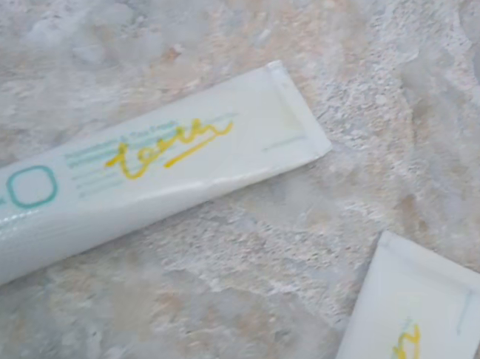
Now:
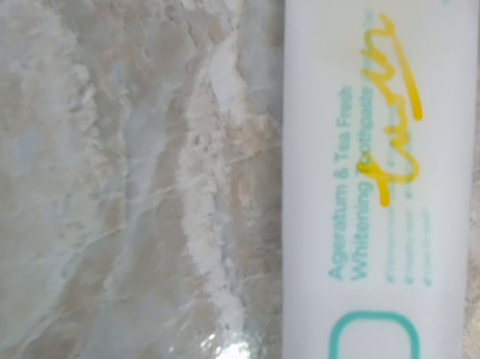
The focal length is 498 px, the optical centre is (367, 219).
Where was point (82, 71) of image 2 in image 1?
out of view
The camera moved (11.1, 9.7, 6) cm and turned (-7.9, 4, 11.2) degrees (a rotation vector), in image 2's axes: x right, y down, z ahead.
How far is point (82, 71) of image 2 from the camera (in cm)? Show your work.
Same point in image 1: out of view, so can't triangulate
Depth ≈ 11.8 cm
